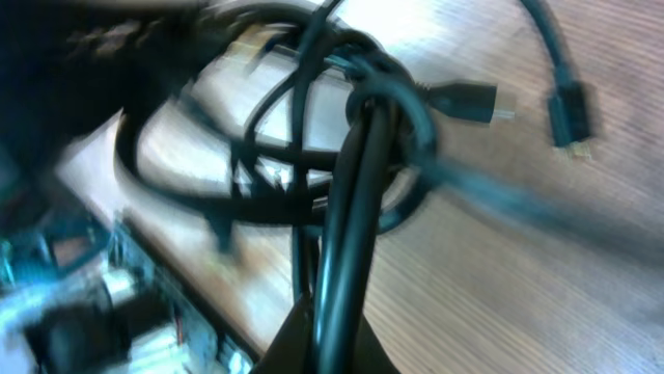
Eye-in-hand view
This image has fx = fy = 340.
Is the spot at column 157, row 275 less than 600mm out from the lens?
Yes.
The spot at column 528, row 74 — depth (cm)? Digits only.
18.3
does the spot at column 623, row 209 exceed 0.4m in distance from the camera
No.
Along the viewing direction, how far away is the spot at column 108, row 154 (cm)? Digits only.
48.0
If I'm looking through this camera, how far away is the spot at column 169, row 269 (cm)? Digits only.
42.6
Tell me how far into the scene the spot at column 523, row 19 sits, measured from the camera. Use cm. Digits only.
17.9
